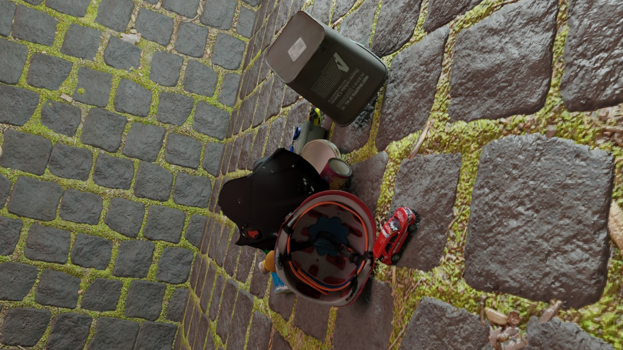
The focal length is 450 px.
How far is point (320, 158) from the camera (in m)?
1.193
